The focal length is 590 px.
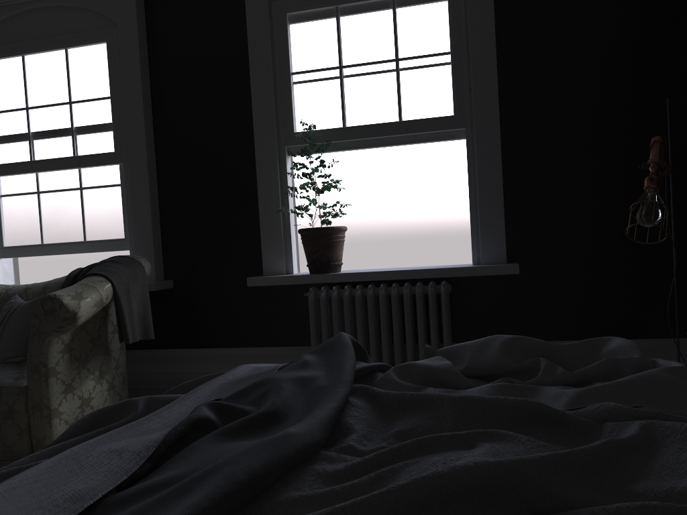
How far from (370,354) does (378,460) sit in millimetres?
3113

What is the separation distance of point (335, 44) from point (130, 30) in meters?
1.71

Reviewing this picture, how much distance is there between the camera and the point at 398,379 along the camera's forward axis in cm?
169

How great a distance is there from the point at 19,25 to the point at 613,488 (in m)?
5.75

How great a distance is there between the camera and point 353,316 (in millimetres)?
4373

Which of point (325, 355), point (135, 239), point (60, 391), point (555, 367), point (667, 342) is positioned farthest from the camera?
point (135, 239)

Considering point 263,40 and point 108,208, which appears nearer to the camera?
point 263,40

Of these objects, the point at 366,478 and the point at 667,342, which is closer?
the point at 366,478

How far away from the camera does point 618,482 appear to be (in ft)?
3.35

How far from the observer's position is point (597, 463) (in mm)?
1036

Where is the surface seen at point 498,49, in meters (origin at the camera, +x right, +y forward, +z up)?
(1.12, 4.30, 1.59)

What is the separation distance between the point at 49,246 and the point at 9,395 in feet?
6.84

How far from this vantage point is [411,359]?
4.18 m

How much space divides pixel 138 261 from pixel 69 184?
168 cm

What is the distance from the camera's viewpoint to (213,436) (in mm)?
1273

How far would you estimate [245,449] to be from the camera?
42.7 inches

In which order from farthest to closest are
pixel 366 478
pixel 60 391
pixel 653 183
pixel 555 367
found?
pixel 60 391 > pixel 653 183 > pixel 555 367 > pixel 366 478

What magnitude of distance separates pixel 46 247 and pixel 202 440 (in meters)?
4.58

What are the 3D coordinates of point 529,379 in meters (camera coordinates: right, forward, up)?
(0.51, 1.63, -0.30)

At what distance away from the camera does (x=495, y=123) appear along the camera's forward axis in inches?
165

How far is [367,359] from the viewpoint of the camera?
2.10 meters

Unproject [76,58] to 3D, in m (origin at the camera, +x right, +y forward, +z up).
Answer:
(-2.23, 4.98, 1.77)

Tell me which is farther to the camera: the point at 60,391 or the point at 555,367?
the point at 60,391
